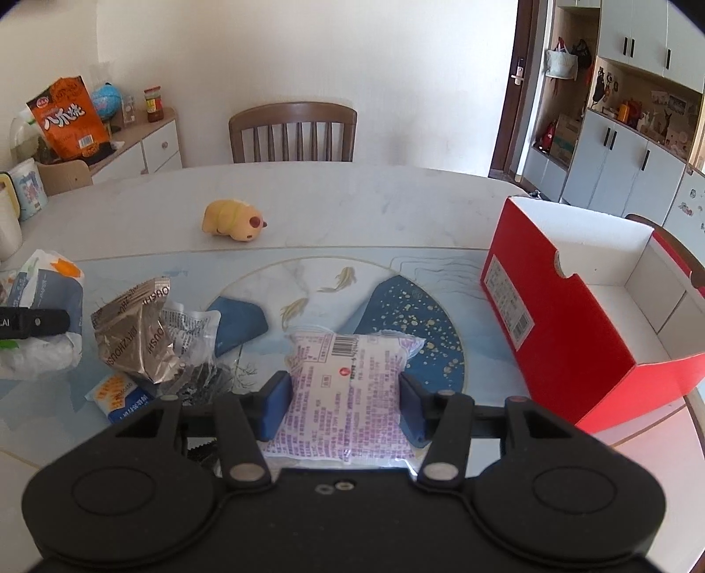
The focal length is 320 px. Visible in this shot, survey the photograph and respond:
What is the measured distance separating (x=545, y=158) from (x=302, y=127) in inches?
91.59

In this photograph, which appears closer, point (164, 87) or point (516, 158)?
point (164, 87)

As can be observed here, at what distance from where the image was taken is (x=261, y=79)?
958mm

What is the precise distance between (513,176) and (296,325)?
3.21m

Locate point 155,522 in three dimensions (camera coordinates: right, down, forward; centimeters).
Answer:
(-3.1, 3.6, 3.8)

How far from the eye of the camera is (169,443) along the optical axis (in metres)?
0.06

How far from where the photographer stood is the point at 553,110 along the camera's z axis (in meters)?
2.12

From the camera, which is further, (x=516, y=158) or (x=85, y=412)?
(x=516, y=158)

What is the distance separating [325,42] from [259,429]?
122.8 centimetres

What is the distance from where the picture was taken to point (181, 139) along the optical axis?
3.500 ft

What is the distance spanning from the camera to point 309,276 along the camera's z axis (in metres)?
0.35

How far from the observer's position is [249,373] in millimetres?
253

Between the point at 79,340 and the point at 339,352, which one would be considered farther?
the point at 79,340

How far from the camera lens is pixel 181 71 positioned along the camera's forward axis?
0.88m

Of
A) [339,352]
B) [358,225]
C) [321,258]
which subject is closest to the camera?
[339,352]

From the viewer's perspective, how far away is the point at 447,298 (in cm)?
33.2

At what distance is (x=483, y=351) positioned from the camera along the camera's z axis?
0.28 m

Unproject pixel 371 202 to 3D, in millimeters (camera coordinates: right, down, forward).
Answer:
(40, -148, 479)

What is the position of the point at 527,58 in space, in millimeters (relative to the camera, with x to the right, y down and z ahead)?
(1655, -2201, 2014)

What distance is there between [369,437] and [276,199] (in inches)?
16.94

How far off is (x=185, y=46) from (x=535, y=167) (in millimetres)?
2851

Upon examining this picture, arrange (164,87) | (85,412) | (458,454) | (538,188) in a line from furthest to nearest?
(538,188) > (164,87) > (85,412) > (458,454)

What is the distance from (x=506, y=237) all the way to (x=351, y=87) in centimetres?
102.5
